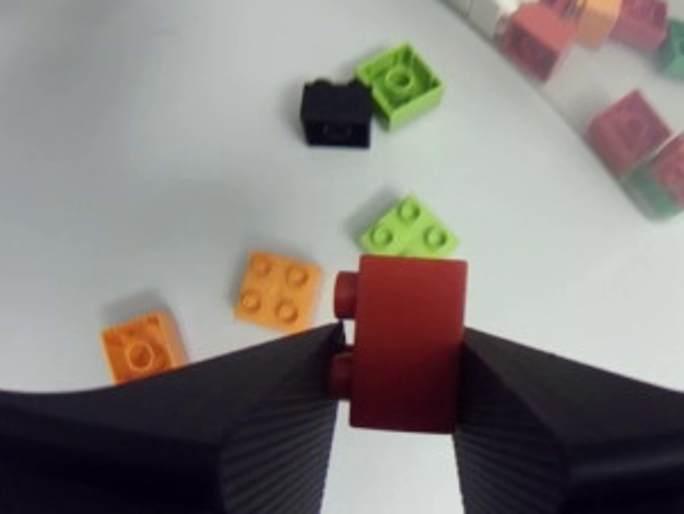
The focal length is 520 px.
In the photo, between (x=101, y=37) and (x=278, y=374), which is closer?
(x=278, y=374)

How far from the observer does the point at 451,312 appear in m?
0.09

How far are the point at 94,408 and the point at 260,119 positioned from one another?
0.23m

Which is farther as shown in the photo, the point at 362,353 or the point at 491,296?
the point at 491,296

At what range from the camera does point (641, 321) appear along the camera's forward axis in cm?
22.3

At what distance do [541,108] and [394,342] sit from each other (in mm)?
208

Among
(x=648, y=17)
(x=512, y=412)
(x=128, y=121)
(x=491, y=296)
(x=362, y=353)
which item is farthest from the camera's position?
(x=128, y=121)

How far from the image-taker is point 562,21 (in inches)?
7.44

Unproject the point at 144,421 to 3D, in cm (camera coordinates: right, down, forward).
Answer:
(-1.9, 1.6, 4.6)

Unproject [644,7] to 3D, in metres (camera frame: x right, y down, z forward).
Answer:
(0.103, -0.084, 0.141)

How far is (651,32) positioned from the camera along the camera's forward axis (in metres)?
0.15

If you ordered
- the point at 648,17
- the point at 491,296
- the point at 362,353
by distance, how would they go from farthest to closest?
the point at 491,296 > the point at 648,17 > the point at 362,353

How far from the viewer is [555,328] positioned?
0.737 ft

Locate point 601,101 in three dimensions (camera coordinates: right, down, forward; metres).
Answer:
(0.117, -0.069, 0.205)

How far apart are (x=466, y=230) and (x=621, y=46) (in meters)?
0.11

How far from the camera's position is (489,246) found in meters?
0.23

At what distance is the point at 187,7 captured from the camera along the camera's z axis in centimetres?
27.5

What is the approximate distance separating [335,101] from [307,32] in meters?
0.07

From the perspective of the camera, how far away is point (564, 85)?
22.3cm

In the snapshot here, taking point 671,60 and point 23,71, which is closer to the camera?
point 671,60

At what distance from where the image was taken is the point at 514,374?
0.07 metres

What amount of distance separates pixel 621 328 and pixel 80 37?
350 millimetres

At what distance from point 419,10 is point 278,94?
0.10 meters
